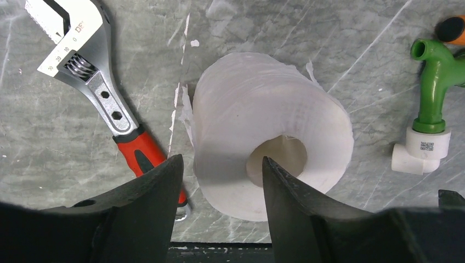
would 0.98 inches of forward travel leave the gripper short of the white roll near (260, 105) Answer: no
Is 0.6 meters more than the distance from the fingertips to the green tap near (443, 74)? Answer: yes
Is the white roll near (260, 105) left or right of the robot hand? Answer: right
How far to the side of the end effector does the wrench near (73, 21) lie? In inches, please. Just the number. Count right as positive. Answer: -4
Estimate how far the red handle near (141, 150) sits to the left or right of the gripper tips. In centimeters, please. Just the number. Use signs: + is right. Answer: -8
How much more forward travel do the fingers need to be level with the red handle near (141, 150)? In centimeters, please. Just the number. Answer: 5
